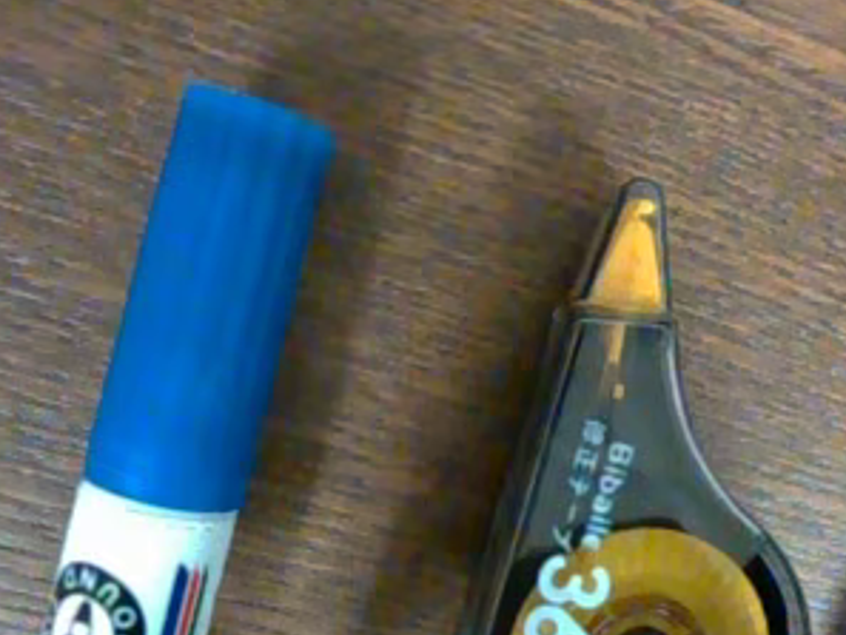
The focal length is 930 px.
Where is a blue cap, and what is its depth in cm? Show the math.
Position in the image: (200, 337)
Edge pixels: (157, 506), (263, 104)
Span in the image = sqrt((263 - 157)^2 + (506 - 104)^2) = 416 px
True span: about 3.8 cm
Distance = focal length * true span / span in the image = 930 * 3.8 / 416 = 8.5 cm
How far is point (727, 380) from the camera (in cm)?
11.1
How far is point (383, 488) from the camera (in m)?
0.105
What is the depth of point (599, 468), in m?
0.091
